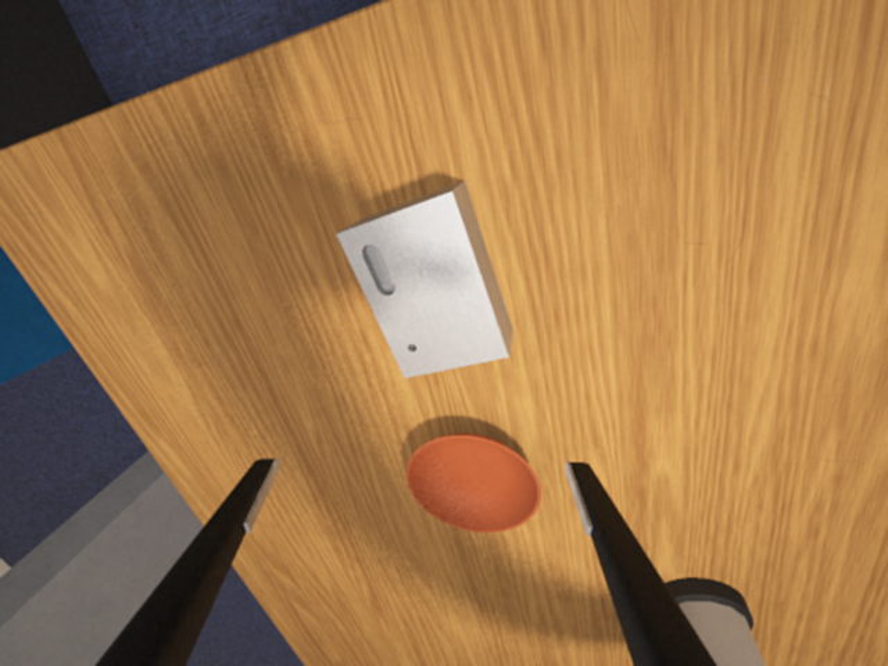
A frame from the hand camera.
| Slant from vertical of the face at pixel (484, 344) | 90 deg |
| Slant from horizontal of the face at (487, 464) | 0 deg |
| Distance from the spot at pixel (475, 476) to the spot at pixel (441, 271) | 23 centimetres |
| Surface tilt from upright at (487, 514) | 46 deg |
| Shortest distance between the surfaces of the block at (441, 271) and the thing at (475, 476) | 7 centimetres |
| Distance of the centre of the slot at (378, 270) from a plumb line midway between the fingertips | 7 centimetres |
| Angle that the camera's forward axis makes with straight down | 31 deg |
